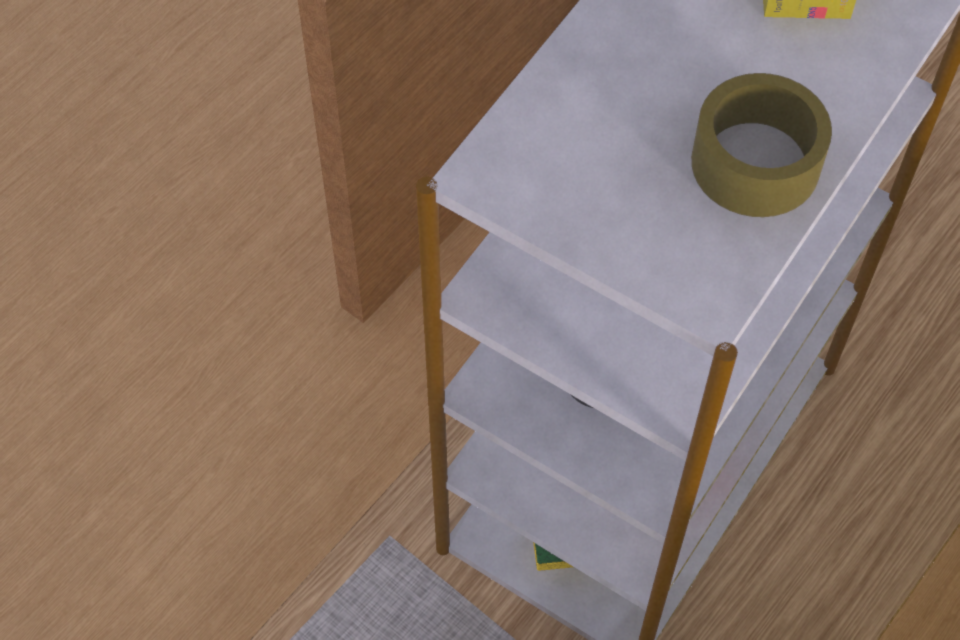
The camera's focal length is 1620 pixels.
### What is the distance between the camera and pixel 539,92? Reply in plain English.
Pixel 539,92 appears at a camera distance of 4 feet.

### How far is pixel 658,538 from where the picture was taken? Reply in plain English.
In this image, the depth of pixel 658,538 is roughly 5 feet.

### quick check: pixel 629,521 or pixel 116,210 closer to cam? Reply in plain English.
Of pixel 629,521 and pixel 116,210, the lower depth value goes to pixel 629,521.

